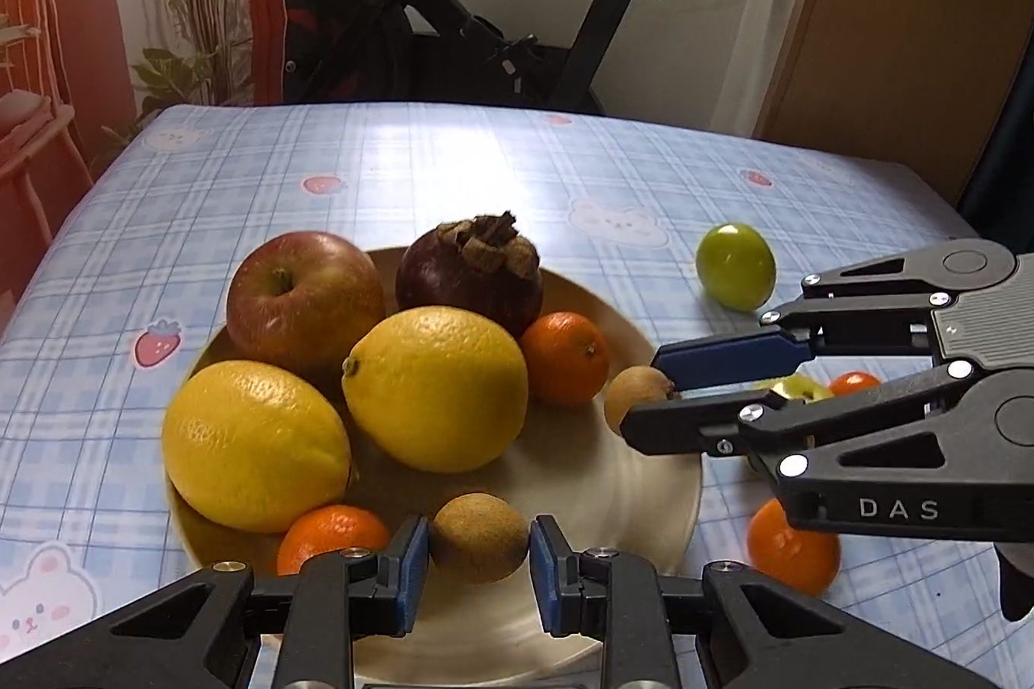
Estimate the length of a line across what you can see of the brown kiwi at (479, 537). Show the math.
Actual span ≈ 2.4 cm
Opposite edges: (479, 493), (479, 584)
Span in pixels = 584 - 493 = 91 px
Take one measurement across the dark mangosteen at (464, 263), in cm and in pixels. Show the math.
Actual span ≈ 5.6 cm
Opposite edges: (406, 249), (542, 283)
Span in pixels = √((542 - 406)² + (283 - 249)²) = 140 px
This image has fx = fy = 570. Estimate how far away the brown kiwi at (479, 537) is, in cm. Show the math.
Depth = focal length × actual span / span in pixels = 570 × 2.4 / 91 = 15.0 cm
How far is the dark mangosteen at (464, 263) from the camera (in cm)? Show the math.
Depth = focal length × actual span / span in pixels = 570 × 5.6 / 140 = 22.8 cm
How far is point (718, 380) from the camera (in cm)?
19.2
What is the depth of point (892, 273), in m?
0.164
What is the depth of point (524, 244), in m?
0.220
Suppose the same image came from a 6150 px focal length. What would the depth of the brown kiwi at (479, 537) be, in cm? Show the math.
Depth = focal length × actual span / span in pixels = 6150 × 2.4 / 91 = 162.2 cm
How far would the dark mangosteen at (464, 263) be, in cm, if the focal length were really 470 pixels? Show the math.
Depth = focal length × actual span / span in pixels = 470 × 5.6 / 140 = 18.8 cm
